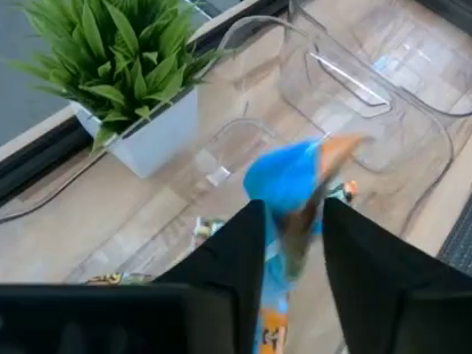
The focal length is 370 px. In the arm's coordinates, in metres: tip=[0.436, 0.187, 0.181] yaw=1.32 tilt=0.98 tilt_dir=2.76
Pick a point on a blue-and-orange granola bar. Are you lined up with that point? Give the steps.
Blue-and-orange granola bar: pixel (292, 181)
Spot straight below the gripper: (229, 329)
Gap right in the picture ≈ -0.001 m
Gap up in the picture ≈ 0.012 m
Picture right, in the arm's axes = (cos(yaw), sin(yaw)) = (cos(1.32), sin(1.32)) = (0.248, 0.969)
Picture up, in the arm's axes = (-sin(yaw), cos(yaw)) = (-0.969, 0.248)
Move = gap right · picture right + gap up · picture up = -0.001 · (0.248, 0.969) + 0.012 · (-0.969, 0.248) = (-0.012, 0.002) m
New position = tip + move = (0.436, 0.187) + (-0.012, 0.002) = (0.424, 0.189) m
Distance to move = √((-0.012)² + 0.002²) = 0.012 m
Lined up (within 0.02 m)? 0.012 < 0.02, so yes
